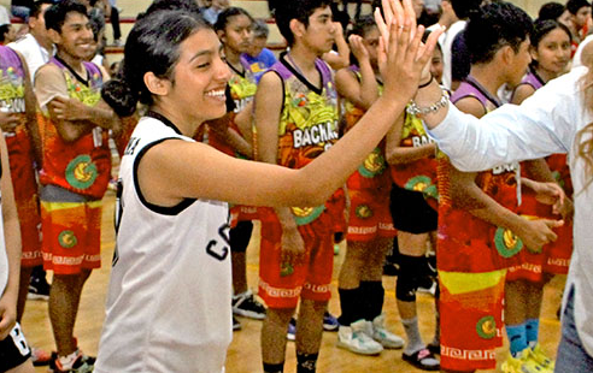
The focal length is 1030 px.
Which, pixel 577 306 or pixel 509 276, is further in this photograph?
pixel 509 276

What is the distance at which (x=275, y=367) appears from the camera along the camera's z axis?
4805 mm

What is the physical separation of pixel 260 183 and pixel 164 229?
41cm

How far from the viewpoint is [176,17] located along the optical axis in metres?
2.82

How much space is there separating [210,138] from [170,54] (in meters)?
3.47

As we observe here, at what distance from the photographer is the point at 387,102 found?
2.22m

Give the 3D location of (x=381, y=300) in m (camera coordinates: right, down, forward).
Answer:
(0.50, 0.67, 6.05)

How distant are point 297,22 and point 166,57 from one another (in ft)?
6.83

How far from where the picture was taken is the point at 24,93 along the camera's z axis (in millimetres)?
5312

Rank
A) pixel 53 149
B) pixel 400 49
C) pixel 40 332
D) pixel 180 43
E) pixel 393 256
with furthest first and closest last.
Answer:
pixel 393 256, pixel 40 332, pixel 53 149, pixel 180 43, pixel 400 49

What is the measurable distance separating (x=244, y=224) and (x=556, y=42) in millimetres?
2348

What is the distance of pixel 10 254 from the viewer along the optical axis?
3.33 m

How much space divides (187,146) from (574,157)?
95 cm

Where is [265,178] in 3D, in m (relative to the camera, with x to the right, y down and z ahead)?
(-0.07, -0.02, 2.32)

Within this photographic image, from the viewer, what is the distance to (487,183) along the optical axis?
4.43m

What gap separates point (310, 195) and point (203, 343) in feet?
2.07

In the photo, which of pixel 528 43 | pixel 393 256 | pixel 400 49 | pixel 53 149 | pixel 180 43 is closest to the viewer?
pixel 400 49

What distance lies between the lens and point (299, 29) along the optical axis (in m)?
4.78

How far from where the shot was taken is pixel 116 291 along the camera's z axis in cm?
276

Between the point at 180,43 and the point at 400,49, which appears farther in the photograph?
the point at 180,43

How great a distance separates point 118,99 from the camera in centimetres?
296

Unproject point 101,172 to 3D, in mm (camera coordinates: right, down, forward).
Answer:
(-1014, -72, 5376)

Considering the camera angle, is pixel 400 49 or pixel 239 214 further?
pixel 239 214
